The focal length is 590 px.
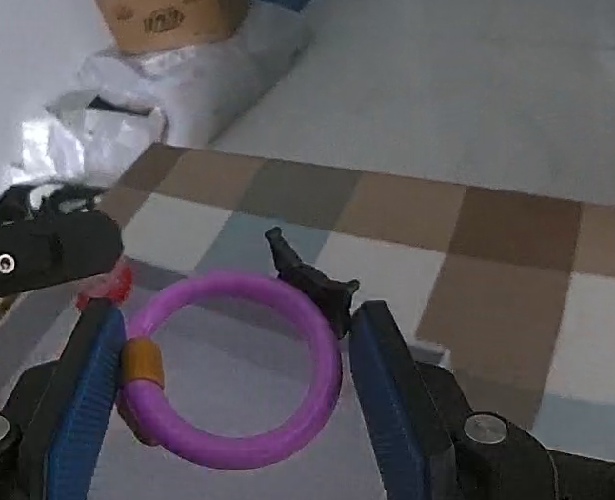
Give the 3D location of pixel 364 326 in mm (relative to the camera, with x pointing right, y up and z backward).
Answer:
(11, -15, -114)

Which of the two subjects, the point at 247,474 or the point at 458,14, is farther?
the point at 458,14

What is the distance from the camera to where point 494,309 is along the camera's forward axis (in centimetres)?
25.8

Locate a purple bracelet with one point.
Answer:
(236, 372)

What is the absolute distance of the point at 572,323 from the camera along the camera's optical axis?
24.1cm

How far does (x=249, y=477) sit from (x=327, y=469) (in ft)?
0.105

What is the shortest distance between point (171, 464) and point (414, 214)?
17.3cm

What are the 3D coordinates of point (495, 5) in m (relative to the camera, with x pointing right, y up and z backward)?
(0.432, 0.525, -1.179)

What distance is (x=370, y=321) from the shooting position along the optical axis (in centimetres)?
11.3

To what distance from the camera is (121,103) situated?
3.702 feet

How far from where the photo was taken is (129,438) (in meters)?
0.255

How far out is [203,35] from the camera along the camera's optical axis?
1.089 metres

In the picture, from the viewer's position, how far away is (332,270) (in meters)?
0.296

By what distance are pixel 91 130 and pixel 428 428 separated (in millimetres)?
1087

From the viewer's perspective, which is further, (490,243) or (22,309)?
(490,243)

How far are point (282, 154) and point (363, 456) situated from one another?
0.844 metres

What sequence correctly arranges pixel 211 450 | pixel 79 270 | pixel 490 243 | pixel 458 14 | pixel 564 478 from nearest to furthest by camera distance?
pixel 564 478 < pixel 211 450 < pixel 79 270 < pixel 490 243 < pixel 458 14

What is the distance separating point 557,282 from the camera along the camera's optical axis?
0.839ft
